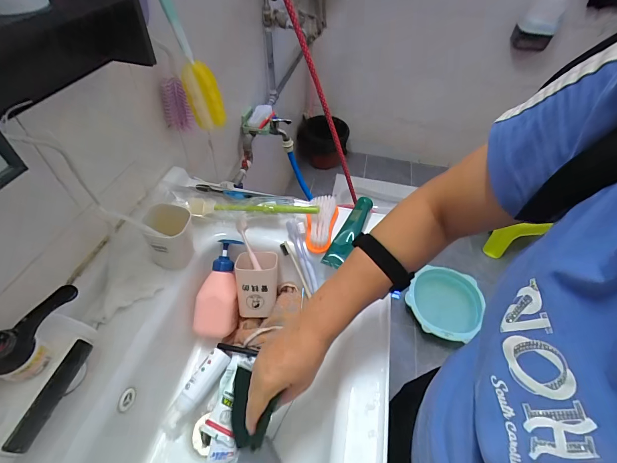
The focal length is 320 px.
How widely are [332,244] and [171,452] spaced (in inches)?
15.72

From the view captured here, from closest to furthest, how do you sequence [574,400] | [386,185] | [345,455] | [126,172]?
[574,400], [345,455], [126,172], [386,185]

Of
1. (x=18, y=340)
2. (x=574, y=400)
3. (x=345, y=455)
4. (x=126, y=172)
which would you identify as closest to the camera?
(x=574, y=400)

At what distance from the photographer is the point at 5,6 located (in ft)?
0.91

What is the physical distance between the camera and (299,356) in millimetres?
367

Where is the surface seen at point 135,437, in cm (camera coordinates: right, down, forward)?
(-24.9, 29.5, 47.6)

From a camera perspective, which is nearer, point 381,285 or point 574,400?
point 574,400

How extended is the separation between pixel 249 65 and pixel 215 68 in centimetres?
12.0

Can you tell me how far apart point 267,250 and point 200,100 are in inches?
11.56

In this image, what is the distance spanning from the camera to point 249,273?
53.5cm

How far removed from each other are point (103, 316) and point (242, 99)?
3.352 ft

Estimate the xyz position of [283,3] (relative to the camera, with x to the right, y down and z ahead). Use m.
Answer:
(-0.081, -0.746, 1.016)

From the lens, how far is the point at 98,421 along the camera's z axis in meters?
0.42

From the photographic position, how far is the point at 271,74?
1206mm

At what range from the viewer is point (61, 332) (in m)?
0.38

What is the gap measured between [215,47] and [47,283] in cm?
88.8

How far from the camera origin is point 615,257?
0.16m

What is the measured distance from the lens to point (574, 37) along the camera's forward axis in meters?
1.32

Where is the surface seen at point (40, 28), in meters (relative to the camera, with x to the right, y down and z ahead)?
(-0.301, -0.229, 0.360)

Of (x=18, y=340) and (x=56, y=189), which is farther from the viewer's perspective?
(x=56, y=189)

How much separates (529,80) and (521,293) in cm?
166.3

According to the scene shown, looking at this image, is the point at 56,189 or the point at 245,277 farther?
the point at 245,277

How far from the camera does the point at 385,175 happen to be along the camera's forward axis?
6.130 feet
